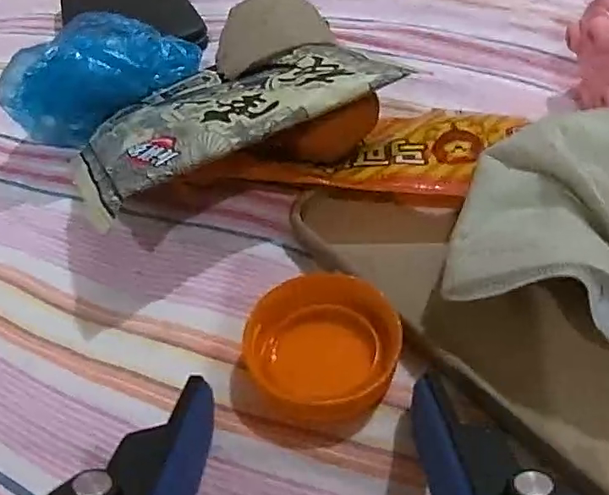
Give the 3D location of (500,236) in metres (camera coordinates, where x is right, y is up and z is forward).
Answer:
(0.051, 0.003, 0.129)

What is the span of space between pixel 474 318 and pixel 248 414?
0.067 meters

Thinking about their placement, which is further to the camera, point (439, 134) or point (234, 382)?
point (439, 134)

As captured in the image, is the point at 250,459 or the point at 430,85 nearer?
the point at 250,459

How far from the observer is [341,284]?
141 millimetres

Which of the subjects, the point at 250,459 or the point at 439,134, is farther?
the point at 439,134

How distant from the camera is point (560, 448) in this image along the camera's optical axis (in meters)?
0.110

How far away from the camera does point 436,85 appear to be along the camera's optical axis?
0.735 feet

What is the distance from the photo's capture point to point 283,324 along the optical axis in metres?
0.139

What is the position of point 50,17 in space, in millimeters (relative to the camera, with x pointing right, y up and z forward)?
(-191, 172, 331)

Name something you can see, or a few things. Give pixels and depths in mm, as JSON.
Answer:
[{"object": "grey snack packet", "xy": [223, 112], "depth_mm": 158}, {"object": "grey towel", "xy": [569, 201], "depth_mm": 132}, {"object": "brown bag", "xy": [562, 371], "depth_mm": 125}, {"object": "orange wrapper", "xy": [427, 163], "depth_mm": 173}, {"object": "crumpled blue plastic bag", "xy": [91, 74], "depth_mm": 187}, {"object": "orange plastic cap", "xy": [320, 349], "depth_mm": 134}]

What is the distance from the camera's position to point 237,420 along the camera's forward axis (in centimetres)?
12.7

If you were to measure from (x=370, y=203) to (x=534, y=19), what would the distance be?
0.182 m

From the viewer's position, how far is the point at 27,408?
0.427 ft

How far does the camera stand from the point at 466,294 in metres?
0.126

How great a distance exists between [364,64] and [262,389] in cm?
11.5

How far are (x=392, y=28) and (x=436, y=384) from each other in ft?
0.685

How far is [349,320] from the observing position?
13.9 centimetres
